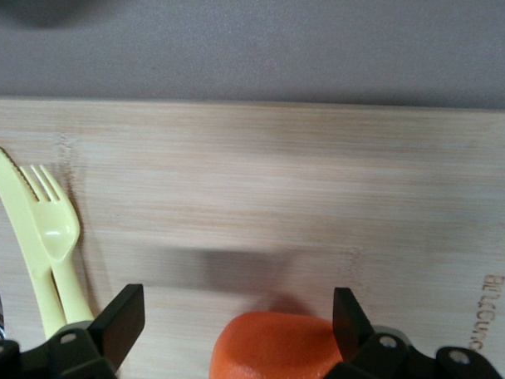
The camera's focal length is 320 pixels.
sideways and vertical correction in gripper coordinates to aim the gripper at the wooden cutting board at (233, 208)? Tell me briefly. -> Shift 0.003 m to the left and 0.048 m up.
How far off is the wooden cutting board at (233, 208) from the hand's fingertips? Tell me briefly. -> The fingertips are 0.050 m from the wooden cutting board.
